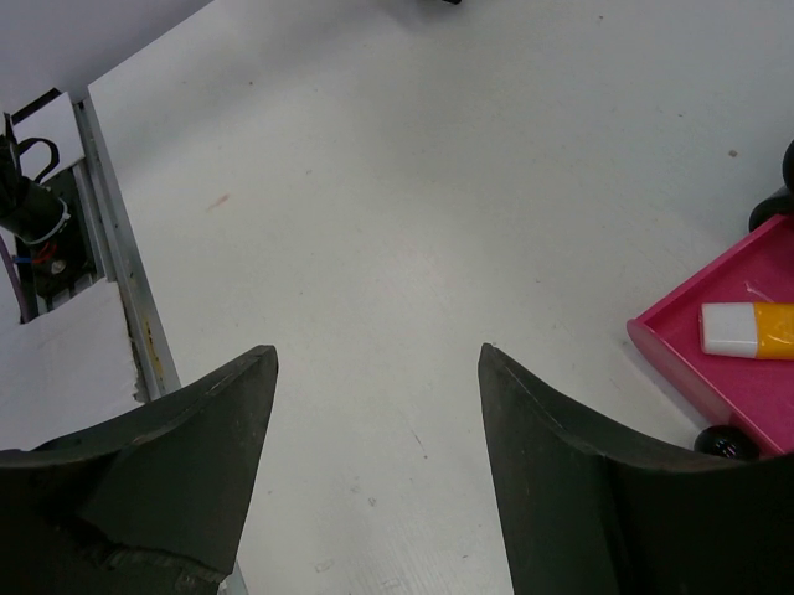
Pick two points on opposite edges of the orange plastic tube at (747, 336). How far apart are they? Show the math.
Actual size ≈ 3.3 cm
Edge pixels: (747, 303), (747, 357)
Apparent size = 357 − 303 = 54 px
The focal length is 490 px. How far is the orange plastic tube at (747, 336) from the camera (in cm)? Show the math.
Distance = focal length × actual size ÷ apparent size = 490 × 3.3 ÷ 54 = 29.9 cm
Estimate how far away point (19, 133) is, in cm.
73.2
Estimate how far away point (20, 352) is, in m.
0.514
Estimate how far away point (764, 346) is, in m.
0.281
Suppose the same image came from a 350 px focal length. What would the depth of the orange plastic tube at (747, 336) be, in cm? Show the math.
Distance = focal length × actual size ÷ apparent size = 350 × 3.3 ÷ 54 = 21.4 cm
